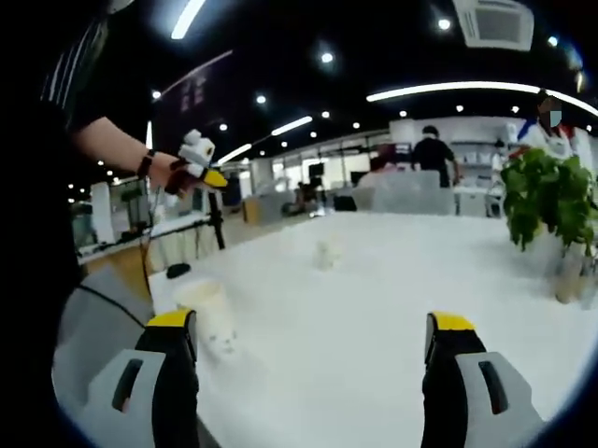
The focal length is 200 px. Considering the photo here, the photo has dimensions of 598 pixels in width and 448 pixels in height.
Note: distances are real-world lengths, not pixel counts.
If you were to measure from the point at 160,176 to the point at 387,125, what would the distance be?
5741 millimetres

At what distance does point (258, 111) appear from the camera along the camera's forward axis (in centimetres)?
380.4

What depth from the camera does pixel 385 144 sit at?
107.30 inches

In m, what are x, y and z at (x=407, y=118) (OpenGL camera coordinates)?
(2.583, 2.860, -4.138)

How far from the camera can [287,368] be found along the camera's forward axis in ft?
0.687

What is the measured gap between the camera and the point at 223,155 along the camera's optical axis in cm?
517.0

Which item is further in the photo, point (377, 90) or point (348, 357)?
point (377, 90)

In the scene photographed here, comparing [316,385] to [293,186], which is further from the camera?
[293,186]

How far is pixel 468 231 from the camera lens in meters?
0.609

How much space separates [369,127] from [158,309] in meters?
5.853

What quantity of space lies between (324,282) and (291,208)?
17.037 feet

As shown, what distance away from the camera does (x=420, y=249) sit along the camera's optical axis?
534mm

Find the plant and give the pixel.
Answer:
[549,201]

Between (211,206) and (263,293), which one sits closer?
(263,293)

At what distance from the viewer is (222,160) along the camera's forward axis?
17.218ft

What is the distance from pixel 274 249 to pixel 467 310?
635mm

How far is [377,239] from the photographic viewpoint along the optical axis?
0.693 metres

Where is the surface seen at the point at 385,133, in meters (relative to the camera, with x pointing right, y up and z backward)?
(2.182, 2.669, -4.912)
